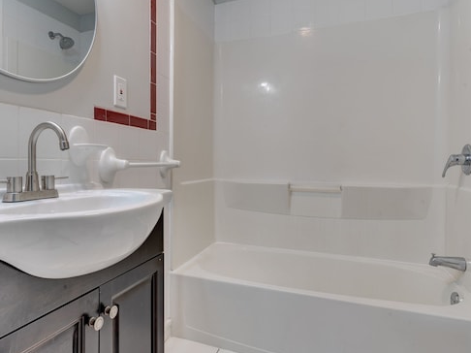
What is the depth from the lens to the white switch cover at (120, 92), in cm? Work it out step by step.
Edge pixels: (120, 76), (120, 108)
Physical span across the line of sight ≈ 13.0 cm
Span in pixels = 108 − 76 = 32 px
Focal length ≈ 300 px
Depth = focal length × physical span ÷ span in pixels = 300 × 13.0 ÷ 32 = 121.9 cm
